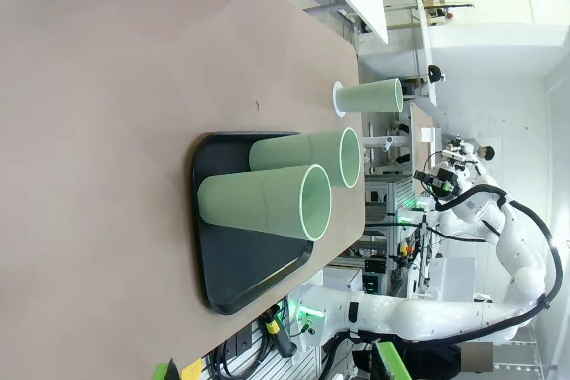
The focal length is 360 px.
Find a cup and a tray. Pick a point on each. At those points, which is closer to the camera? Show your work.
Cup: pixel (335, 150), depth ≈ 47.0 cm
Tray: pixel (242, 262), depth ≈ 55.2 cm
Comparison: 47.0 < 55.2
Closer: cup
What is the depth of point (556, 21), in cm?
297.7
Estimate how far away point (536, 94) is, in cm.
383.2
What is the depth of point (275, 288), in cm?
64.4
